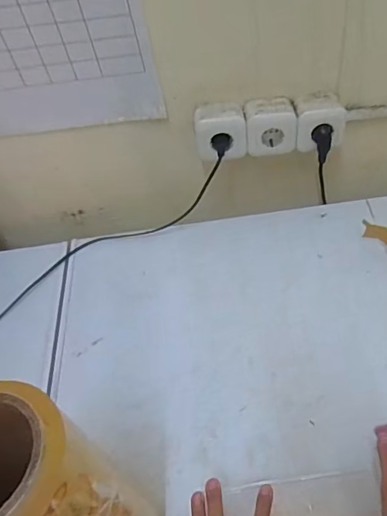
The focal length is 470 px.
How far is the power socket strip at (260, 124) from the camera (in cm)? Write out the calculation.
Edge pixels: (195, 134), (347, 119)
Physical span: about 25.0 cm
Span in the image = sqrt((347 - 195)^2 + (134 - 119)^2) = 153 px
Distance from the camera = focal length * physical span / span in the image = 470 * 25.0 / 153 = 76.8 cm
